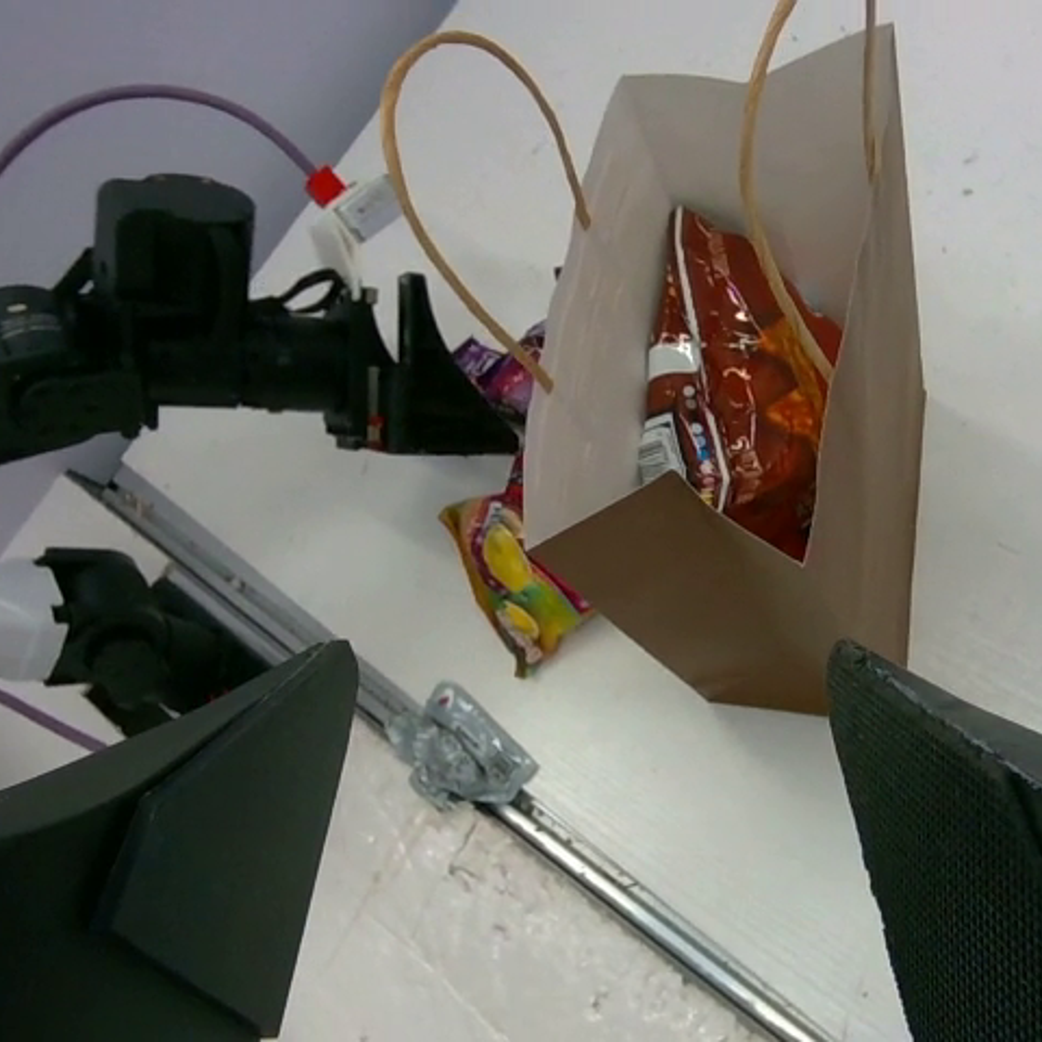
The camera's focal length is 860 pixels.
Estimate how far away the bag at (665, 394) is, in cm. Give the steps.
True size ~ 27.6 cm
Edges: (638, 76), (690, 682)
Size in the image = sqrt((690 - 638)**2 + (682 - 76)**2) = 608 px
Distance = focal length * true size / size in the image = 860 * 27.6 / 608 = 39.0 cm
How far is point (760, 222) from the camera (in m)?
0.38
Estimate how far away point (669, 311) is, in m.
0.38
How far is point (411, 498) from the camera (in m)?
0.65
